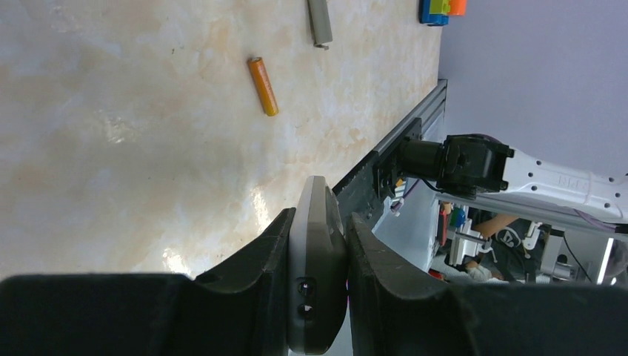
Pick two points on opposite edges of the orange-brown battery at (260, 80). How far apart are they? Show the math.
Actual size ≈ 4.3 cm
Edges: (253, 58), (272, 115)
Apparent size = sqrt((272 - 253)^2 + (115 - 58)^2) = 60 px
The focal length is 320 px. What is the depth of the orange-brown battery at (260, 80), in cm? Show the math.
Distance = focal length * actual size / apparent size = 320 * 4.3 / 60 = 22.9 cm
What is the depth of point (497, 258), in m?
1.319
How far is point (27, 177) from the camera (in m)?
0.132
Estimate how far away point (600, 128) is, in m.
0.616
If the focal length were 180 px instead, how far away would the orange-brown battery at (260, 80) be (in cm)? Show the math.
Distance = focal length * actual size / apparent size = 180 * 4.3 / 60 = 12.9 cm
